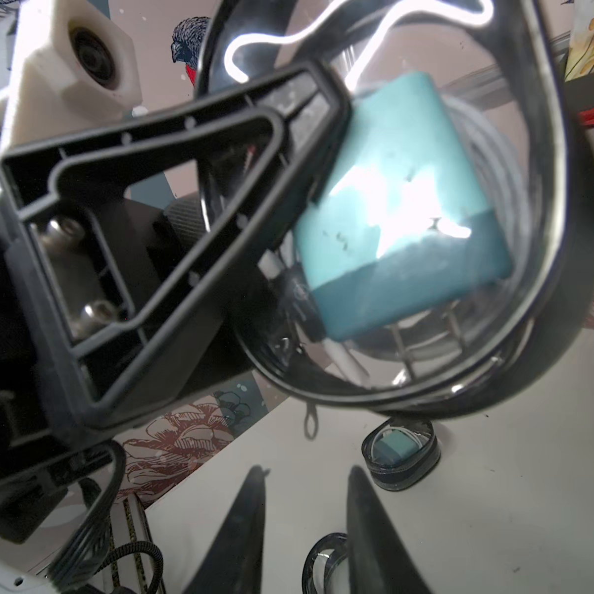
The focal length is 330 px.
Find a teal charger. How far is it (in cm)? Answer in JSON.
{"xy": [398, 236], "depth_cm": 6.7}
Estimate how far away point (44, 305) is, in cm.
7.2
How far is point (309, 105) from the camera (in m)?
0.070
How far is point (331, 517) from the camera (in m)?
0.426
